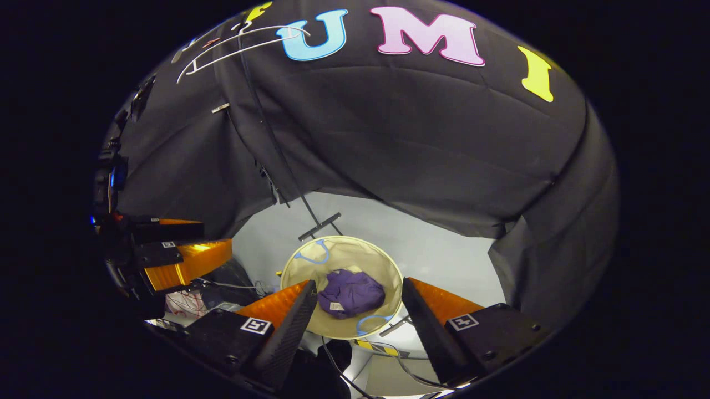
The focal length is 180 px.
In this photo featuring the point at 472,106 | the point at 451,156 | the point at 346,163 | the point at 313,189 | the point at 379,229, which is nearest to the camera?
the point at 472,106

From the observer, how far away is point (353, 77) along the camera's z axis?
0.479m

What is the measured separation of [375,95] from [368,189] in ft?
1.852

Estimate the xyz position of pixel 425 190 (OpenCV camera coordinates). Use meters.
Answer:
(0.335, -0.075, 0.816)

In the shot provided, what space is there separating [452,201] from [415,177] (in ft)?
0.836

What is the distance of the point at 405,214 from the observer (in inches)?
42.08

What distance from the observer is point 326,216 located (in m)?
1.155

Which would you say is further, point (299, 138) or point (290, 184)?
point (290, 184)

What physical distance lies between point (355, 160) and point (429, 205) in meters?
0.473

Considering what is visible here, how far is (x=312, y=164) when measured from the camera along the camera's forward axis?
3.220 ft

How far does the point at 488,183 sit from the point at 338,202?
0.914 metres

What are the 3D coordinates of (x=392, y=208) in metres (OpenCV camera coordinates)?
(0.229, 0.030, 1.103)

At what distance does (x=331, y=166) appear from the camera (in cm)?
93.7

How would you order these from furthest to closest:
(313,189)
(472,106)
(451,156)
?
(313,189) > (451,156) > (472,106)

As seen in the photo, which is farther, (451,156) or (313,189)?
(313,189)

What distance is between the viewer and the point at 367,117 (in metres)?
0.614

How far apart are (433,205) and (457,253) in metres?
0.381

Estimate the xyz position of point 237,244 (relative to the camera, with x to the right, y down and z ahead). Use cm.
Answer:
(-101.3, 38.8, 122.7)

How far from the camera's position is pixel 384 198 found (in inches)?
38.23

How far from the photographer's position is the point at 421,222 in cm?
102.6

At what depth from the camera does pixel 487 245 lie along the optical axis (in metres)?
0.904

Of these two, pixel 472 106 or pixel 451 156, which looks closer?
pixel 472 106

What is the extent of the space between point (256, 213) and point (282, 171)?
20.42 inches
